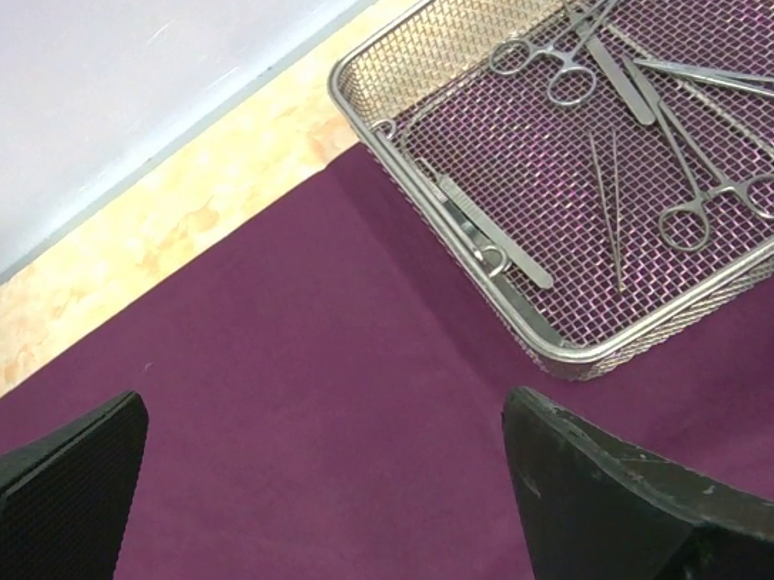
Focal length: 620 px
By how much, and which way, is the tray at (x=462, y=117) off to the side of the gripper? right: 0.094 m
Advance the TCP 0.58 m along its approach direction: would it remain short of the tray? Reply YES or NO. NO
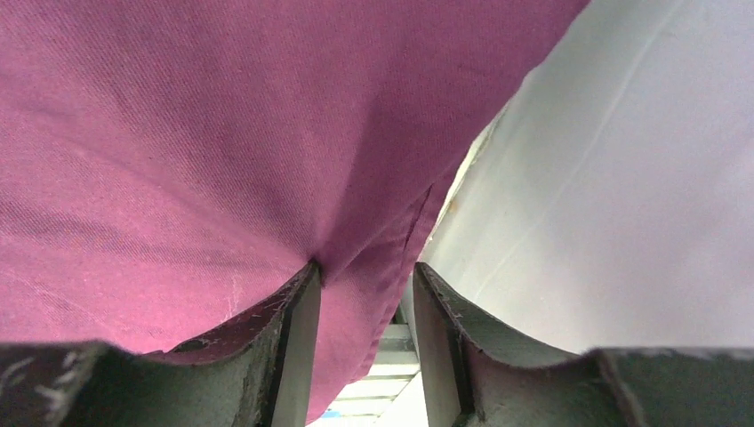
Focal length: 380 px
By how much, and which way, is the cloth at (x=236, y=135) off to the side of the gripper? left: 0.041 m
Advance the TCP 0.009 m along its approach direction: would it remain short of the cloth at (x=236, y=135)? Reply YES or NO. YES
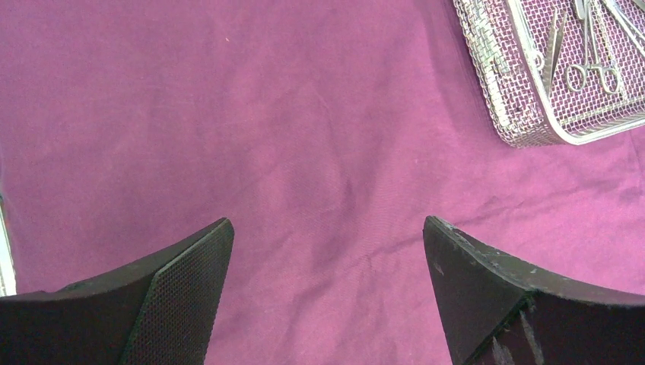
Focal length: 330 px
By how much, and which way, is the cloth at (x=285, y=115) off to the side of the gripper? left: 0.036 m
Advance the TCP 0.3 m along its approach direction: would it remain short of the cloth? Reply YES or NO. NO
